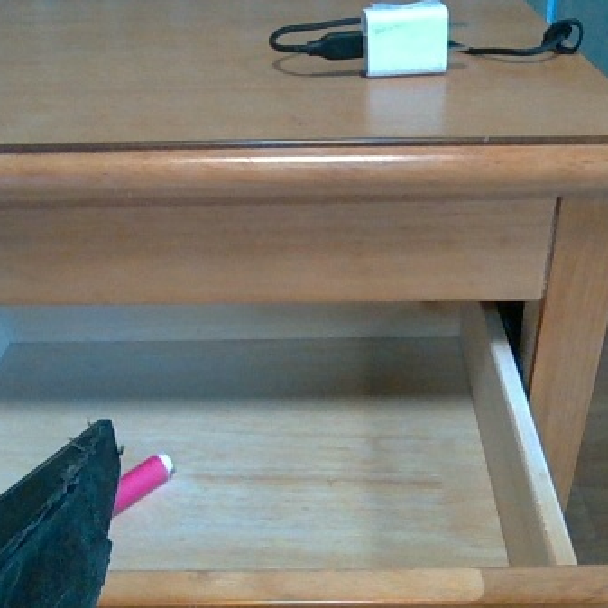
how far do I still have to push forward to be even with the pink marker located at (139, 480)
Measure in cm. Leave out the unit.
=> 22
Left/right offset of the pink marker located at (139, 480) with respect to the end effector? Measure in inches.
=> left 5
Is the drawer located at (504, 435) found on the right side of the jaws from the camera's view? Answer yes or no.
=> yes
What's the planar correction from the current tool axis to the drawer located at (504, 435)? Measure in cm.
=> right 7, down 18
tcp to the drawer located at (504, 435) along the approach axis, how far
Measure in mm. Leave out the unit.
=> 203
